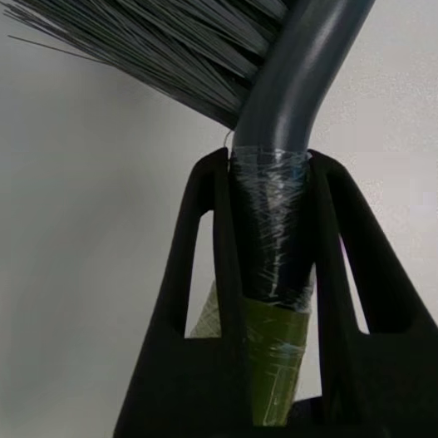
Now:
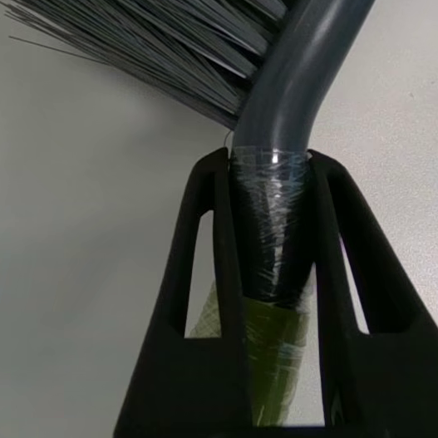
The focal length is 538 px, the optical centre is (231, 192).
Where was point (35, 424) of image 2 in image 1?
[19, 108]
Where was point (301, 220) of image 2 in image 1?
on the gripper
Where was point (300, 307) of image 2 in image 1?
on the gripper
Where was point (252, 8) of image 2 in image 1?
moved
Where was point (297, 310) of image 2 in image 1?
on the gripper
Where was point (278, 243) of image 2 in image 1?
moved
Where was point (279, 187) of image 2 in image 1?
moved
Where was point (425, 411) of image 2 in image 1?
on the gripper
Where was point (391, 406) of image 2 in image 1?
on the gripper
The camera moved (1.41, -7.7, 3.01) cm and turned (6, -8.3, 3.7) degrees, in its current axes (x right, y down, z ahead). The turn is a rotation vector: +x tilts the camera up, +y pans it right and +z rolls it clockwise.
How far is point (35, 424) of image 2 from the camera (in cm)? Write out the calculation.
Match in image 1: (19, 108)
Lens distortion: small
With the camera's turn undone = (19, 108) rotated by (-6, 8.3, -3.7) degrees = (103, 178)
Shift in y = 178 - 424 = -246 px
Pixels from centre = 178 - 192 = -14 px
Depth = (focal length * move down - pixels from centre * move ahead) / shift = (538 * (-7.7) - (-14) * 3.01) / (-246) = (-4142.6 - (-42.14)) / (-246) = -4100.46 / (-246) = 16.7 cm
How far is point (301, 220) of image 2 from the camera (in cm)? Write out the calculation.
Match in image 1: it moves with the camera, so can't triangulate
Depth by eye ≈ 11.0 cm
